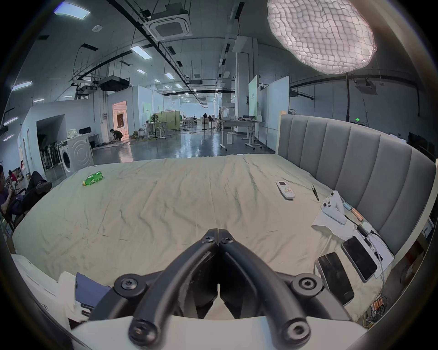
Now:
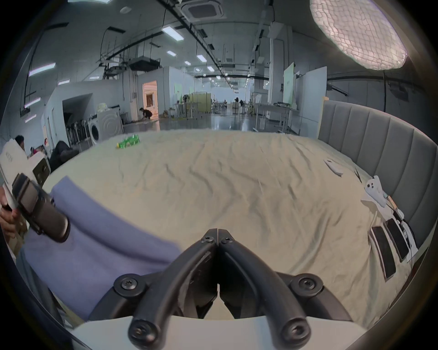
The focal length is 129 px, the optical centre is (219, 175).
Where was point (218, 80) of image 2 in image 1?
[187, 96]
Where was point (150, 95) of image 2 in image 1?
[121, 115]
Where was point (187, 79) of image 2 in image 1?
[156, 97]
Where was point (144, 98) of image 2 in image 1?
[114, 119]
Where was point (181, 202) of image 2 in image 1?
[129, 248]
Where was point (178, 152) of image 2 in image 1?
[132, 193]
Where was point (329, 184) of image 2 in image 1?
[274, 214]
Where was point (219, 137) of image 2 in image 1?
[173, 169]
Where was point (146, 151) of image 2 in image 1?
[107, 192]
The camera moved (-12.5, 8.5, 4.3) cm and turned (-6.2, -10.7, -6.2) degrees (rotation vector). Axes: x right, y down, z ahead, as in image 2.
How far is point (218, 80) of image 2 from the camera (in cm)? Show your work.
Match in image 1: (187, 96)
Lens distortion: too large to triangulate
Depth by eye: about 570.4 cm
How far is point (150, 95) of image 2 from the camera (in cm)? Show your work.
Match in image 1: (121, 115)
Lens distortion: too large to triangulate
Depth by eye: about 570.1 cm
